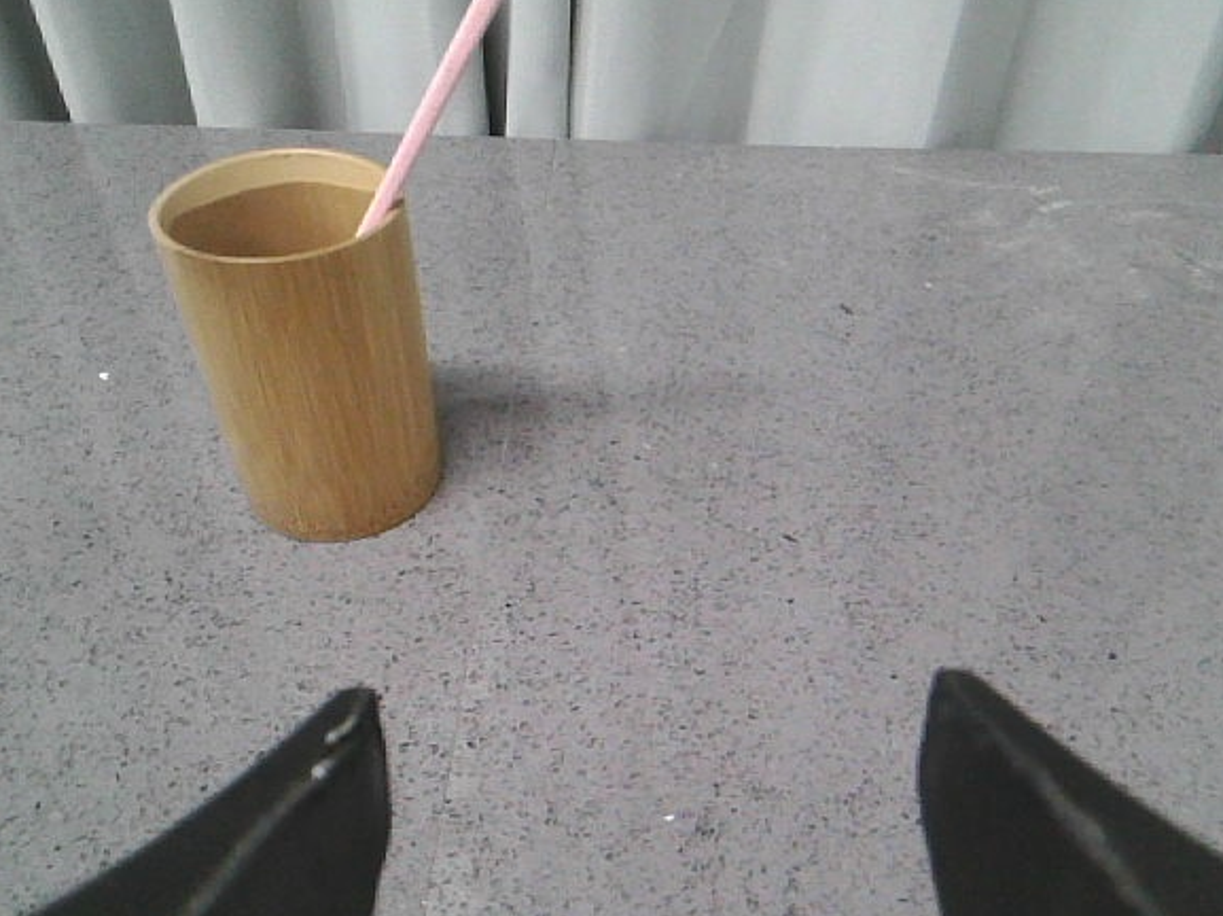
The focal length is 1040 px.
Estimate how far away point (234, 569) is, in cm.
40.1
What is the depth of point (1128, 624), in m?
0.395
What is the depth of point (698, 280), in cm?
56.5
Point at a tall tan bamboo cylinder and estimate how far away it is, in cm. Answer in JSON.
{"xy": [308, 348], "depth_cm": 34.8}
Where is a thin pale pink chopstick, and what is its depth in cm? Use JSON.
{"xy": [429, 113], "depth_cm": 33.3}
